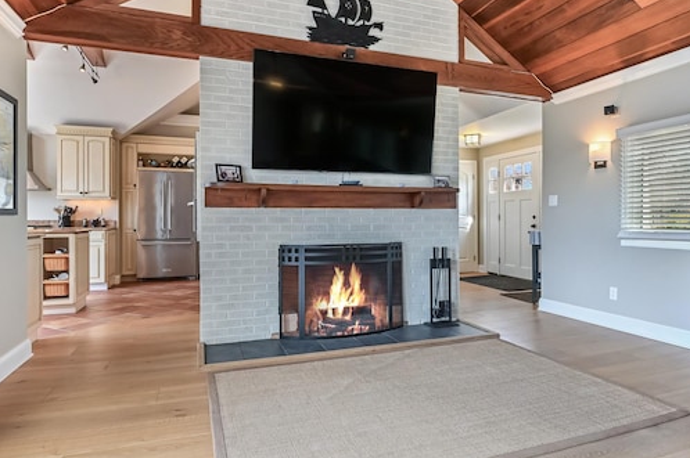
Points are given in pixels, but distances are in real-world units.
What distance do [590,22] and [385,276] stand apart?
275cm

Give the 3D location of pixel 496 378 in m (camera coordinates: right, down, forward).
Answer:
(0.97, 0.95, 2.85)

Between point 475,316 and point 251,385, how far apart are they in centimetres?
271

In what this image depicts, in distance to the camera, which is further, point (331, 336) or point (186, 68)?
point (186, 68)

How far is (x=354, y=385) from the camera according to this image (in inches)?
110

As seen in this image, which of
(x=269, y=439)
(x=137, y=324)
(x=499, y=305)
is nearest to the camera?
(x=269, y=439)

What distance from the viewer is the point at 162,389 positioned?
2.77m

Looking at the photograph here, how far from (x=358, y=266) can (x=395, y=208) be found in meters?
0.66

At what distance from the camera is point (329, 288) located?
3.78m

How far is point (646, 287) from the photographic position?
3878 mm

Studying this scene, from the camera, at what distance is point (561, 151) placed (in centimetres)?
469

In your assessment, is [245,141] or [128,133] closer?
[245,141]

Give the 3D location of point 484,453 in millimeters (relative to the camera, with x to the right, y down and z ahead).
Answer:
(611, 981, 1970)

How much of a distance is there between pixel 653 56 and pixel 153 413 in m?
4.57

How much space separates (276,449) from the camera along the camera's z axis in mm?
2034

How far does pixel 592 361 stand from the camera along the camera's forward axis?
3.21 metres

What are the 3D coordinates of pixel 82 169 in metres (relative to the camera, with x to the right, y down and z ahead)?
(-3.82, -0.87, 6.53)

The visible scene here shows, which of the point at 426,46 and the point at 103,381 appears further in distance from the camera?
the point at 426,46

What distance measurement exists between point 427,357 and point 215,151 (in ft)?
7.41

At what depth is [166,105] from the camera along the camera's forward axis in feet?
19.8

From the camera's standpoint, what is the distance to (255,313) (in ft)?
12.0

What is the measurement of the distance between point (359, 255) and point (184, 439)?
6.61 ft

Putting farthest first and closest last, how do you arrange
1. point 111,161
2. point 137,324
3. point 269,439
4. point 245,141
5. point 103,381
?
point 111,161
point 137,324
point 245,141
point 103,381
point 269,439
